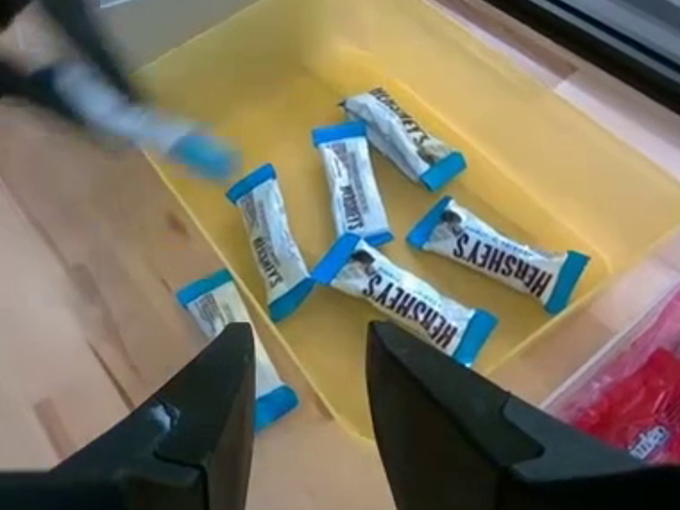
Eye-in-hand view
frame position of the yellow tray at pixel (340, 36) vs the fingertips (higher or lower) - higher
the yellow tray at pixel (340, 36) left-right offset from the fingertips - 4.0 cm right
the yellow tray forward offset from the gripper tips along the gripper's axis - 33.8 cm
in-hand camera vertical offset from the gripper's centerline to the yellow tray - 5.5 cm up
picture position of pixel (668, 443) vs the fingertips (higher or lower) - lower
